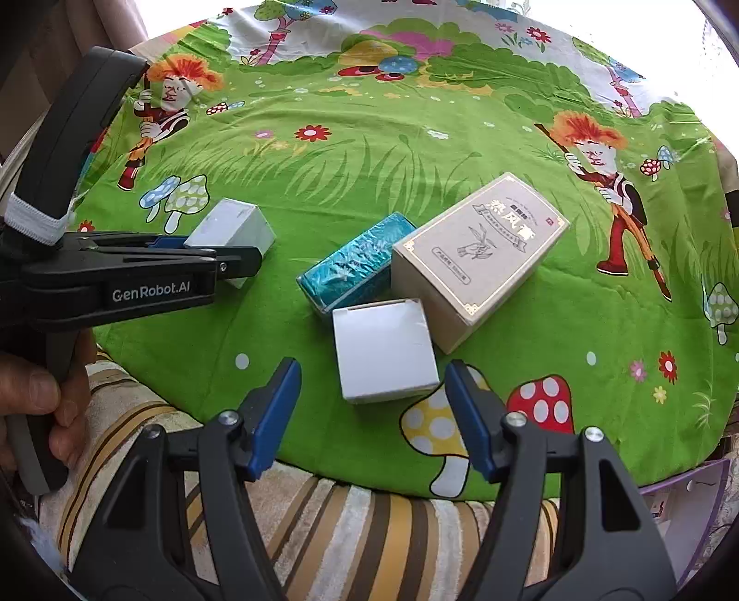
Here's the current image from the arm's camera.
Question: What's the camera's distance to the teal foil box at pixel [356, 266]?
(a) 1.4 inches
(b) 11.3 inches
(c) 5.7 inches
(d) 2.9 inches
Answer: c

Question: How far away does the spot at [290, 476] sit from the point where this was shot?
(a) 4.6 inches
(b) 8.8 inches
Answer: a

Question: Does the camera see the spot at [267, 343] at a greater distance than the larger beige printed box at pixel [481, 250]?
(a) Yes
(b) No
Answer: a

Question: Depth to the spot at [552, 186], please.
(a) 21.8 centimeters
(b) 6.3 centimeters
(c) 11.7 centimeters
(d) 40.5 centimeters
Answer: a

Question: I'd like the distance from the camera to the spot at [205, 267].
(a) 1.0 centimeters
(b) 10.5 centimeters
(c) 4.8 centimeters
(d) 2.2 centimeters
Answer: b

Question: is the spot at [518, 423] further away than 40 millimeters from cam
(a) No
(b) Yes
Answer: b

